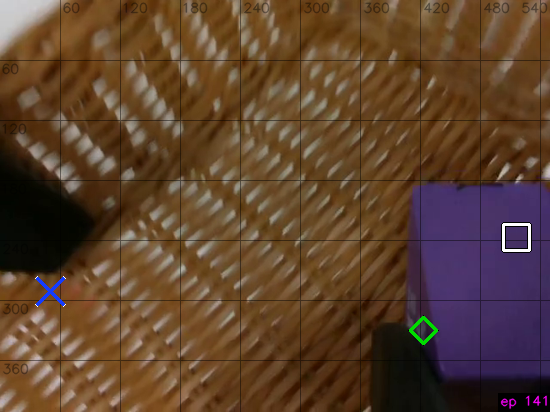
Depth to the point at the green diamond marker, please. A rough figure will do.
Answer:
11 centimetres.
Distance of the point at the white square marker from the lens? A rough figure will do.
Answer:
11 centimetres.
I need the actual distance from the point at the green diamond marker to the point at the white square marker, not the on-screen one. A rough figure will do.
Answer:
3 centimetres.
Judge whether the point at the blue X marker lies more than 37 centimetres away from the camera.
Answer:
No.
